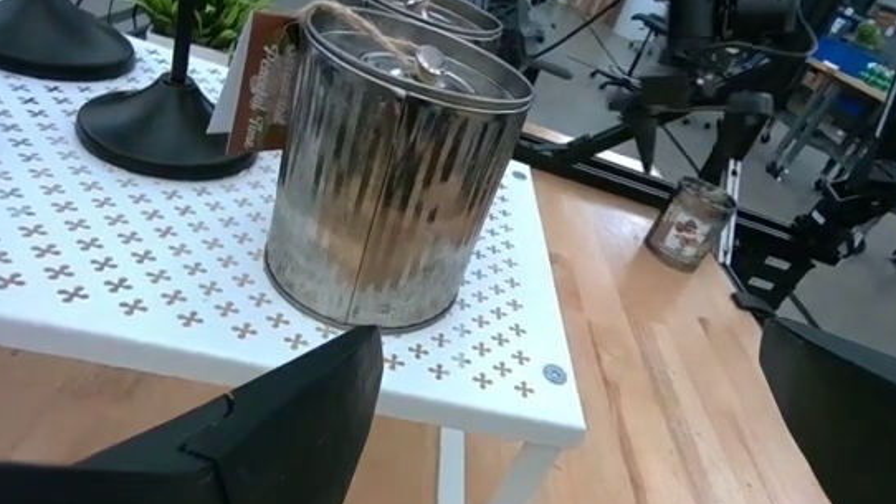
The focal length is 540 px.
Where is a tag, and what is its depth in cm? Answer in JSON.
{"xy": [255, 103], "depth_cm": 17.9}
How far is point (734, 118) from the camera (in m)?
0.593
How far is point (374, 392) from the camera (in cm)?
10.2
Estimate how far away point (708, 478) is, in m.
0.388
